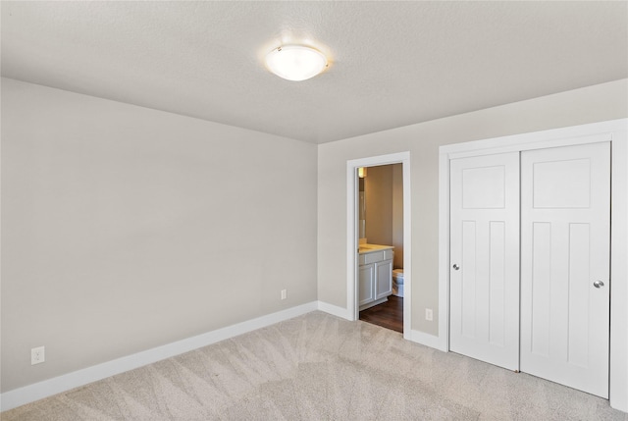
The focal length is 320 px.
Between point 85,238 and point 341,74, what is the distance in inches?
94.9

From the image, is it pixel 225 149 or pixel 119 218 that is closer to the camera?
pixel 119 218

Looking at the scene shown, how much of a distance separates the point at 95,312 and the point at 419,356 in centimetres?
294

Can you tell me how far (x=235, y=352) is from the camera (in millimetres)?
3219

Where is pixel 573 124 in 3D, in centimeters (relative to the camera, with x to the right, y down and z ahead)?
(204, -68, 254)

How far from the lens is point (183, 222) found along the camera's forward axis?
10.6 feet

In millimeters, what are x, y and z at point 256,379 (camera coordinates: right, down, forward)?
(-482, 1418, 2717)

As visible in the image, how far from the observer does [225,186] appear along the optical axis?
357cm

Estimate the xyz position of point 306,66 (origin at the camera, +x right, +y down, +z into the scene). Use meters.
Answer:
(-0.04, -0.87, 1.94)

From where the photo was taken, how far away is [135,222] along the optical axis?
292 centimetres

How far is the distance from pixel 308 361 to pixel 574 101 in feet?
10.3

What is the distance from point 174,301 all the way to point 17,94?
6.82 feet

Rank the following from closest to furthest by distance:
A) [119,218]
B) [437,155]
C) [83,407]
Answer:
[83,407]
[119,218]
[437,155]

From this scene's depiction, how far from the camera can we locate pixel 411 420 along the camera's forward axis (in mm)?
2209

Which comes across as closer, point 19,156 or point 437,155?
point 19,156

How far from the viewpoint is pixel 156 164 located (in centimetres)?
305

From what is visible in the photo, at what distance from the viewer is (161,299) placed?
309 centimetres

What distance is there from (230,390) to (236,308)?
1176 millimetres

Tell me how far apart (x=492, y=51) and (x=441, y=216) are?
1720 millimetres

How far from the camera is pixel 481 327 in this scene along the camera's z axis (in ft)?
10.1

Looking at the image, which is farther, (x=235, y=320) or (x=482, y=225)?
(x=235, y=320)

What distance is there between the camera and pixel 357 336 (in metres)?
3.65

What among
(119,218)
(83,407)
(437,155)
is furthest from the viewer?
(437,155)
